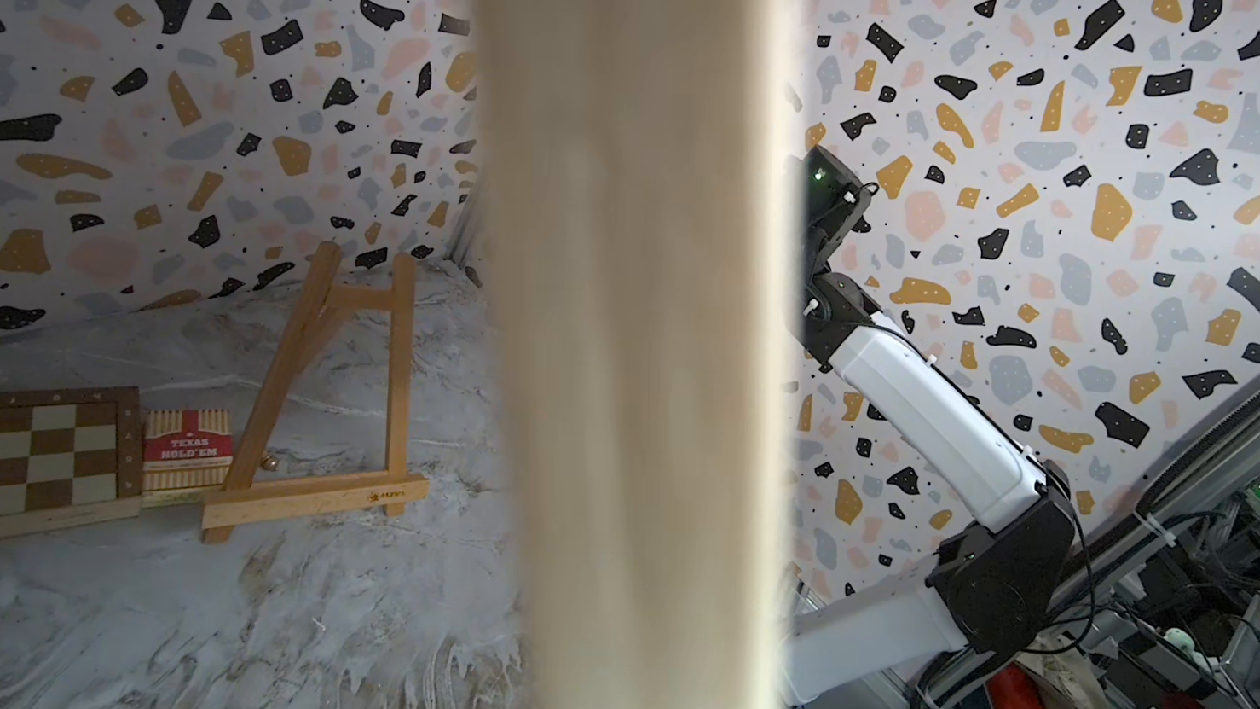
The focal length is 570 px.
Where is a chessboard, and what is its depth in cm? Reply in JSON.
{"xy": [44, 466], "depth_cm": 46.6}
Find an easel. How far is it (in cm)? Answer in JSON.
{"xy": [289, 497], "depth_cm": 52.7}
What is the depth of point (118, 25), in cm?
50.7
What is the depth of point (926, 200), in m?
0.766
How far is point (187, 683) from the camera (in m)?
0.440
